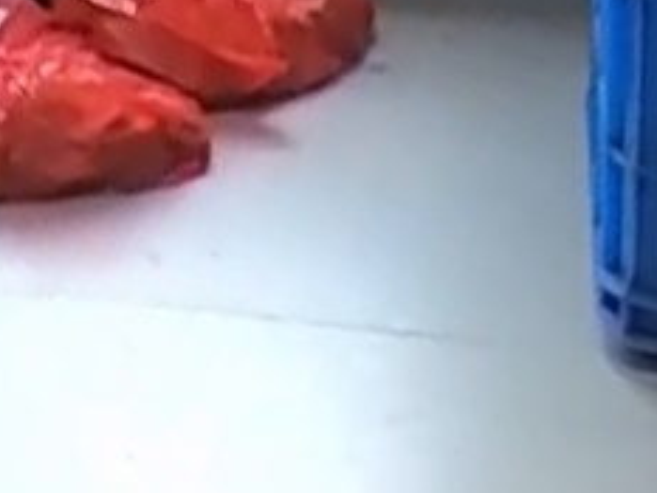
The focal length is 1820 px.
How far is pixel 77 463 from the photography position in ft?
2.949

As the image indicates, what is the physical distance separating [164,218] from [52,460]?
0.892 feet

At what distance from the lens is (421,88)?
1.280 m

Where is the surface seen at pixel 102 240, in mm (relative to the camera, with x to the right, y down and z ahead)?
(-139, -3, 1112)

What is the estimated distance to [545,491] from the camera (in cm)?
84.4

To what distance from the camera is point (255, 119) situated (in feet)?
4.174

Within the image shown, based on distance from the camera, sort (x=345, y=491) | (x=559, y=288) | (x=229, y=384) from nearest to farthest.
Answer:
(x=345, y=491), (x=229, y=384), (x=559, y=288)

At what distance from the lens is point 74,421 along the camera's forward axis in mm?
929

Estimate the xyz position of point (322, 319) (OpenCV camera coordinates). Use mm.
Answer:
(-3, 41, 1010)

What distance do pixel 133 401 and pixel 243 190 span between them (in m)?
0.261

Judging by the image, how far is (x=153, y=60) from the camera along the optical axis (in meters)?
1.312

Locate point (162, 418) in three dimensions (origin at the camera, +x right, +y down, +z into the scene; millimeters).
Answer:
(-85, 88, 930)

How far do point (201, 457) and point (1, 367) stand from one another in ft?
0.528

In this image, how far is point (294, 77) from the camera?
53.16 inches

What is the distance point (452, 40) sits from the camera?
1372 millimetres

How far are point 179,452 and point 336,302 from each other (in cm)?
15.8

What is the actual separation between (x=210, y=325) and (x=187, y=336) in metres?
0.016

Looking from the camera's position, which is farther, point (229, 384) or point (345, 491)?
point (229, 384)

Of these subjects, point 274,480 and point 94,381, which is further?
point 94,381

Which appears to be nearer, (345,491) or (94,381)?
(345,491)

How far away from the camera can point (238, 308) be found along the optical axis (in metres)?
1.021

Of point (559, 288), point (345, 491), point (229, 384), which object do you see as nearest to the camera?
point (345, 491)

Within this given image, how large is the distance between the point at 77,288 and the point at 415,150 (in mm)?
262
